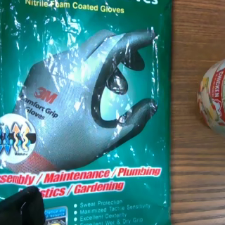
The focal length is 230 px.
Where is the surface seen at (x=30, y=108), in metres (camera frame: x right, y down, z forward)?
(-0.052, -0.002, 0.161)

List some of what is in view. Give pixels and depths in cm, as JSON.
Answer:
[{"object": "green glove pack", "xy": [75, 111], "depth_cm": 16.3}]

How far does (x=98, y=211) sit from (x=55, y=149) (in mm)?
52

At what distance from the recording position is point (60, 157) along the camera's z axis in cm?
16.0

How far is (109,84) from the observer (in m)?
0.165

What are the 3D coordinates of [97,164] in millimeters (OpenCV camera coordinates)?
(-10, 37, 162)

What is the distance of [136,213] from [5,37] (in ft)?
0.488

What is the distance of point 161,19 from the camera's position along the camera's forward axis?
0.558 feet

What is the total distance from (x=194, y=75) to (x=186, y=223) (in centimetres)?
12.6

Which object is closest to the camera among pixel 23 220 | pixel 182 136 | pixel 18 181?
pixel 23 220

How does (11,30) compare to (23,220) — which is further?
(11,30)

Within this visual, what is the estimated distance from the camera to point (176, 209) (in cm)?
18.2

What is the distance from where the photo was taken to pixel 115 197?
0.534 feet

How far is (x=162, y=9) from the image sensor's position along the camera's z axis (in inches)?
6.72

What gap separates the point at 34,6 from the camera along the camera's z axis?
0.529 ft

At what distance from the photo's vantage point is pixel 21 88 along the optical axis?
161 mm

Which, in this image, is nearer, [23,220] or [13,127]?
[23,220]

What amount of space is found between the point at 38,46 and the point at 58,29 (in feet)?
0.059
